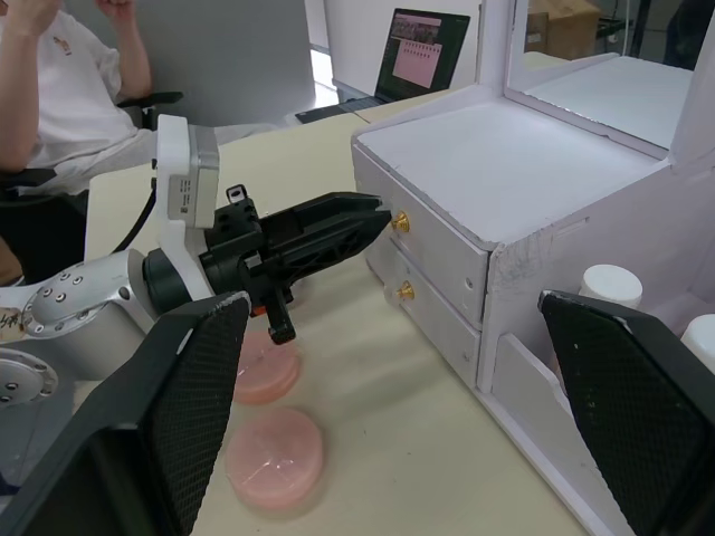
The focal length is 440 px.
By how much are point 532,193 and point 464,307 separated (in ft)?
0.22

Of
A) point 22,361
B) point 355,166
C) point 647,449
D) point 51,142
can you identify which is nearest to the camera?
point 647,449

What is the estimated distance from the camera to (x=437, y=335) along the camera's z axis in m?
0.29

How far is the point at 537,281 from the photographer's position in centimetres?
21.8

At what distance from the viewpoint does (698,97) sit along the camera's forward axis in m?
0.20

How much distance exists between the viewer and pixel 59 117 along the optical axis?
0.95 meters

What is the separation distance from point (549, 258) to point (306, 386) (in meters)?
0.17

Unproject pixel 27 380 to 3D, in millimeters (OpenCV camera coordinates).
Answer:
(-172, 60, 227)

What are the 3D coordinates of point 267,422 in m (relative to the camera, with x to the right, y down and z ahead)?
(-0.054, 0.096, 0.266)

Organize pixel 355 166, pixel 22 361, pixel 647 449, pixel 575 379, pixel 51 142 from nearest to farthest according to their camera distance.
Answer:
pixel 647 449
pixel 575 379
pixel 22 361
pixel 355 166
pixel 51 142

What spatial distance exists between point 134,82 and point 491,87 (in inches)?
41.61

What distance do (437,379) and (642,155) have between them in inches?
6.98

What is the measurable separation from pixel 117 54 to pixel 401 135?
1070mm

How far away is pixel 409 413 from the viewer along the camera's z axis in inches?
10.60

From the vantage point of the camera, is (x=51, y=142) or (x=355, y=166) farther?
(x=51, y=142)

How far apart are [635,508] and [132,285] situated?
0.22 metres

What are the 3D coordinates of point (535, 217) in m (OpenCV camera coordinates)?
(0.085, -0.023, 0.209)

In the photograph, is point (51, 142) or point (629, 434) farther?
point (51, 142)

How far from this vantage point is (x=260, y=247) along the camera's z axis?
0.736 feet

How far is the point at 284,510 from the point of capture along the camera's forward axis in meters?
0.23

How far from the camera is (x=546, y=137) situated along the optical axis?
0.897ft

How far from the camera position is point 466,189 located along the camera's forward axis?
0.776 feet

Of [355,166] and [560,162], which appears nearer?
[560,162]
